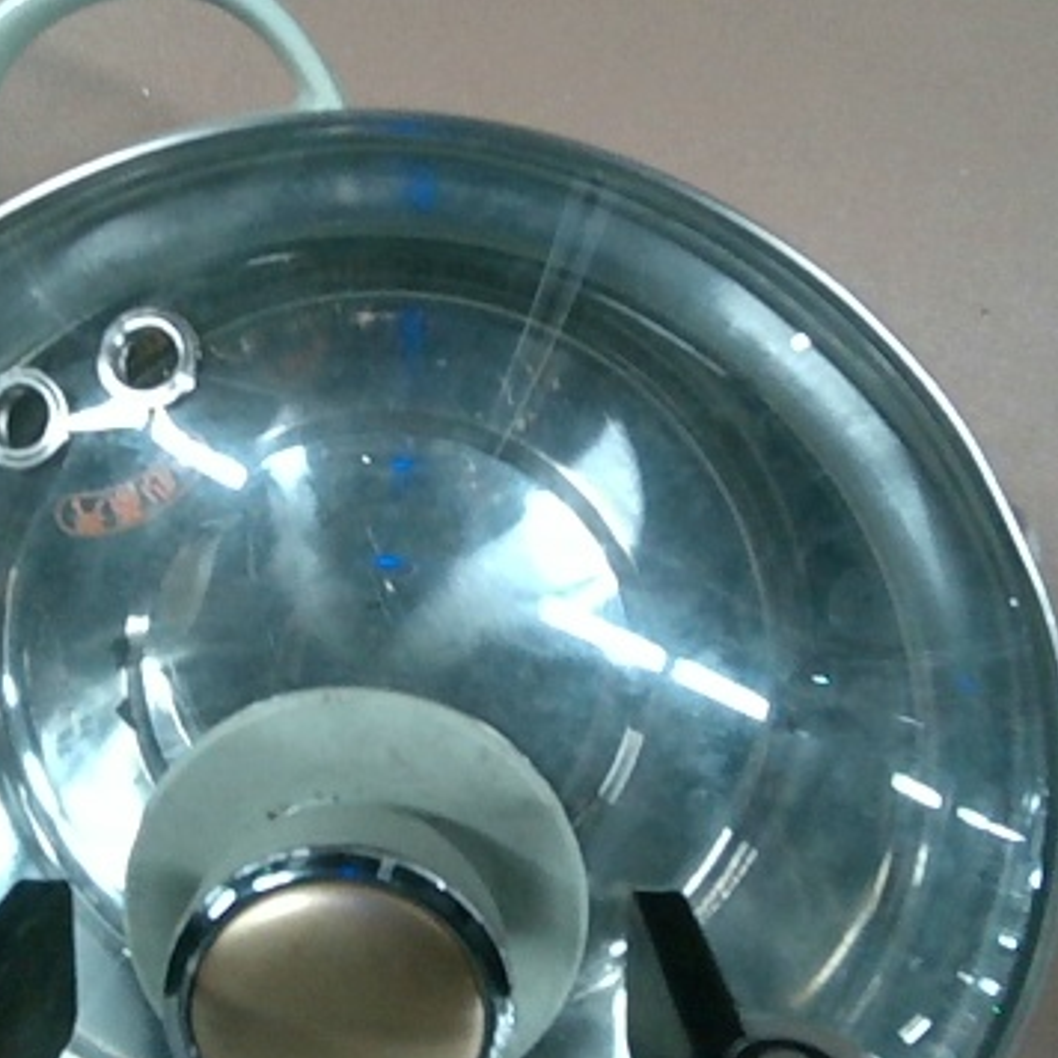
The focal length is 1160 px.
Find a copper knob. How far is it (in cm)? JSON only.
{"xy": [346, 1008], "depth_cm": 14.5}
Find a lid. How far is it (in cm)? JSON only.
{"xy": [414, 491], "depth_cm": 24.3}
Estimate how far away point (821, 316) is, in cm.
20.6
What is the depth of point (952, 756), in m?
0.216
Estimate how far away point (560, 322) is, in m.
0.223
